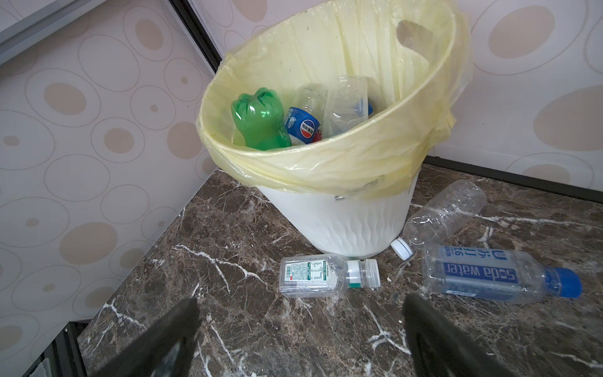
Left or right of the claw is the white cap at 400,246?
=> right
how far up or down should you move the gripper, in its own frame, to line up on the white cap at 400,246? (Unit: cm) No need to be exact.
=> down: 15
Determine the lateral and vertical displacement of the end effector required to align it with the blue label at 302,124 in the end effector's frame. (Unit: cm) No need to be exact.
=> right: 1; up: 2
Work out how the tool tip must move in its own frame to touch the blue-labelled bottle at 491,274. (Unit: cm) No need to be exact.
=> right: 24; down: 13; forward: 13
